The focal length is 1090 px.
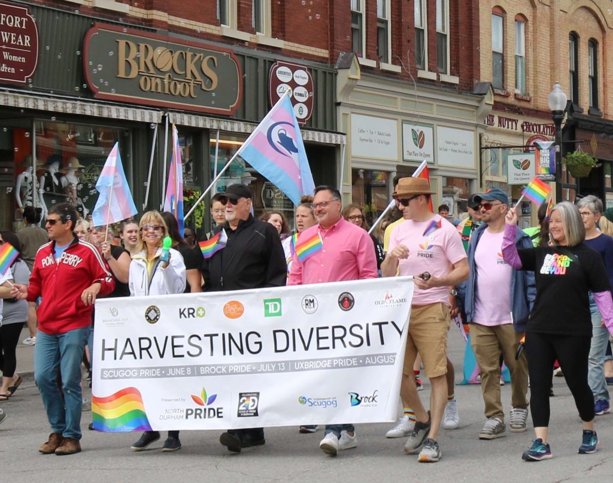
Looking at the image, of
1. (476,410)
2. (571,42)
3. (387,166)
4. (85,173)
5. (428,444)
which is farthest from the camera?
(571,42)

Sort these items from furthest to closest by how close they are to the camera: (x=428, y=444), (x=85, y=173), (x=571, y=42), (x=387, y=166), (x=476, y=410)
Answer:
(x=571, y=42) → (x=387, y=166) → (x=85, y=173) → (x=476, y=410) → (x=428, y=444)

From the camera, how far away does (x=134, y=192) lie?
1862 centimetres

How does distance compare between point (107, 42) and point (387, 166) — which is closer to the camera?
point (107, 42)

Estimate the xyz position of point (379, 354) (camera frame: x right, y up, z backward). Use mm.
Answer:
(509, -780, -7527)

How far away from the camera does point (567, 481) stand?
6.71 m

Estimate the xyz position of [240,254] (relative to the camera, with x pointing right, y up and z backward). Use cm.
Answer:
(-49, -10, -811)

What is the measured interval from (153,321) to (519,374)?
9.45ft

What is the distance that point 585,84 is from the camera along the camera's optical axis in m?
33.8

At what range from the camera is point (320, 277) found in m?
7.89

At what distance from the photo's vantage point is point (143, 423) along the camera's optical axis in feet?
26.2

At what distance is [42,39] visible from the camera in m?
16.7

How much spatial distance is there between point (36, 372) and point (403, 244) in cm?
286

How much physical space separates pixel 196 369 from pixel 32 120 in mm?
9919

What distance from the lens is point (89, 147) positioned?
703 inches

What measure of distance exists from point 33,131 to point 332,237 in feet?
33.2

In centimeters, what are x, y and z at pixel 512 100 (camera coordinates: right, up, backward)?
(567, 389, -2991)

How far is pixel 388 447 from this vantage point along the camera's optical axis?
796 cm

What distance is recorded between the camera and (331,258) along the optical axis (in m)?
7.83

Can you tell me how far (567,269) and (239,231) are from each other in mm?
2433

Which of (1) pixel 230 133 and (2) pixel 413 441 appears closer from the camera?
(2) pixel 413 441

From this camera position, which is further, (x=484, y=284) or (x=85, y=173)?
(x=85, y=173)

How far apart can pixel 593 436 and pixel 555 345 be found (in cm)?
72
